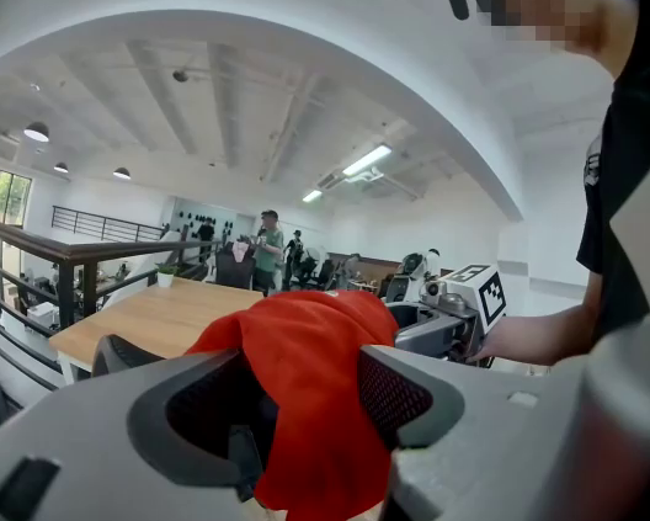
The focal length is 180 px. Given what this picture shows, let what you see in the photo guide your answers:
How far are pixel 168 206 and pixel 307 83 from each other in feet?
18.296

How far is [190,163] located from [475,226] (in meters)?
7.320

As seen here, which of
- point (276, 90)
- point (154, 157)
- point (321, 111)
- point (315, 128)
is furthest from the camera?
point (154, 157)

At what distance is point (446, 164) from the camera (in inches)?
107.38

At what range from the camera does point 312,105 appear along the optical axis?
2511 millimetres

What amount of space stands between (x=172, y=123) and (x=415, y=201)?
6069mm

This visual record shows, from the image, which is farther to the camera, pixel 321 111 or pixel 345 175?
pixel 345 175

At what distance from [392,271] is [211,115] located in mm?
5287

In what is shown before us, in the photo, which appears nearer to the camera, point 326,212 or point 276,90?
point 276,90

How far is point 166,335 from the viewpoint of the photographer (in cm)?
55.4

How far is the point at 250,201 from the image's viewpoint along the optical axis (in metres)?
5.385

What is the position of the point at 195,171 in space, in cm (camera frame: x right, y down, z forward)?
(-402.5, -279.1, 465.5)

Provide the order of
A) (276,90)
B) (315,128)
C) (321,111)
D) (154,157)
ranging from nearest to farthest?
(276,90), (321,111), (315,128), (154,157)

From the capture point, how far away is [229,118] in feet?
10.092

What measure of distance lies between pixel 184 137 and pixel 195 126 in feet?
2.522

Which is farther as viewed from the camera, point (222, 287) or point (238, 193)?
point (238, 193)

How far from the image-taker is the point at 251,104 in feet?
8.580

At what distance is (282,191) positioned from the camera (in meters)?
5.685

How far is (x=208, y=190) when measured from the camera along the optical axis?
488.7 centimetres

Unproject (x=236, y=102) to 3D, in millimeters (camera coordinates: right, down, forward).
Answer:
(-1584, -2968, 2591)

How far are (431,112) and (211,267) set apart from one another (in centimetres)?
362.6

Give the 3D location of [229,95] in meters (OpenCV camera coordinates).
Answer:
(-1.644, -2.978, 2.381)

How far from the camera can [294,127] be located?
294.5cm
